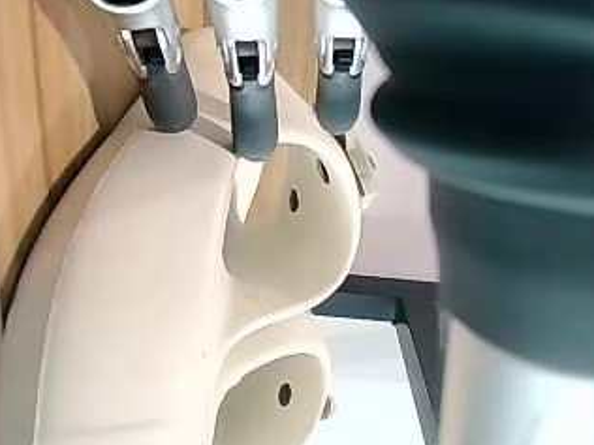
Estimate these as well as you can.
Which sits closer to the camera, pixel (x=83, y=230) or pixel (x=326, y=132), in this frame?
Answer: pixel (x=83, y=230)
How far back from the lens is pixel (x=200, y=440), in inches? Round it.
Answer: 4
Compared with pixel (x=200, y=329), is pixel (x=474, y=340) closer to the camera? Write 1 for yes and 0 for no.
Answer: 1
How far is pixel (x=562, y=147) from where the picture was taken, in inches? Round it.
Answer: 2
Is pixel (x=482, y=226) less than 5 inches from the camera? Write 1 for yes and 0 for no.
Answer: 1
